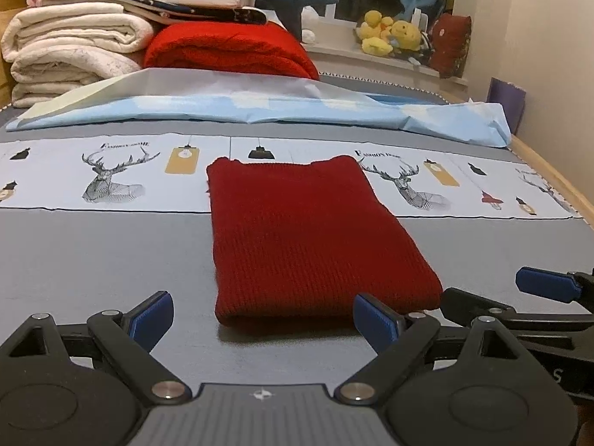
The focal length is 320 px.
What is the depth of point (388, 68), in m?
1.433
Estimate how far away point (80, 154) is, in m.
0.658
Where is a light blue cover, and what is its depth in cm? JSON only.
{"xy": [256, 112], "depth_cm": 89.8}
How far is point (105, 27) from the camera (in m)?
0.851
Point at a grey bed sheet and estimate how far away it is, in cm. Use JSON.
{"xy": [58, 257], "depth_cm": 40.3}
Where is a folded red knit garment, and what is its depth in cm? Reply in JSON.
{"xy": [309, 236], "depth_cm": 37.5}
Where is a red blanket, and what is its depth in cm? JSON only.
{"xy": [231, 46], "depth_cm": 88.6}
